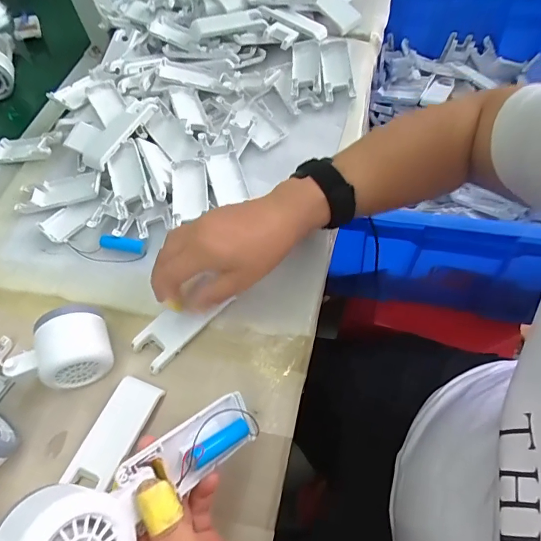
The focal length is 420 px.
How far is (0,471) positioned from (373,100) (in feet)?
2.546

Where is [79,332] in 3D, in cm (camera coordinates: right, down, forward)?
(-16.0, 5.2, 35.6)

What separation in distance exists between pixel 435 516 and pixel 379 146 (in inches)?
12.40

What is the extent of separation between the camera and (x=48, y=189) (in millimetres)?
497

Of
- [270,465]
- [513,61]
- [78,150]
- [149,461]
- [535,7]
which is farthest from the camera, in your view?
[513,61]

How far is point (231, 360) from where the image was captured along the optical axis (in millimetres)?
390

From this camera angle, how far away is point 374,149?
14.02 inches

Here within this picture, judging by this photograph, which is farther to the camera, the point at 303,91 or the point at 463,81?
the point at 463,81

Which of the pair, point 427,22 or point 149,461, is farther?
point 427,22

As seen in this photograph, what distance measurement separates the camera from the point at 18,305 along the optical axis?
43.5cm

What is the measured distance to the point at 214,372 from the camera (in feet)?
1.267

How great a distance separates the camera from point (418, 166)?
1.201 feet

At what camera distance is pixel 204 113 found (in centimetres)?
53.6

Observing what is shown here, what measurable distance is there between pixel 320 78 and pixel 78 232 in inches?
13.99

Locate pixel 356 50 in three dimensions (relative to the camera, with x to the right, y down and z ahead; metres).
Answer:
(0.118, -0.304, 0.584)

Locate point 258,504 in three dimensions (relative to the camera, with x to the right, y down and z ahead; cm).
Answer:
(-1.0, 18.1, 32.7)

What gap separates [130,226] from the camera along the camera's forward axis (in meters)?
0.459

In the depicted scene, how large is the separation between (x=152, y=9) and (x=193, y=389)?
0.534 meters

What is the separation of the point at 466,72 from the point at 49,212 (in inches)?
28.83

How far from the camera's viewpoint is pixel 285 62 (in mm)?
584

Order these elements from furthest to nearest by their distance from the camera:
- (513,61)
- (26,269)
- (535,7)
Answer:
(513,61), (535,7), (26,269)

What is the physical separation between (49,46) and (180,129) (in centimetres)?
36.9

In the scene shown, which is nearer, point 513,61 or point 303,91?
point 303,91
